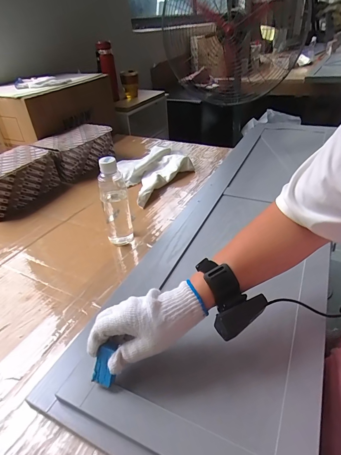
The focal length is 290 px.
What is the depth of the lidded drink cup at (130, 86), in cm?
142.5
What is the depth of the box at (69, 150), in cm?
99.1
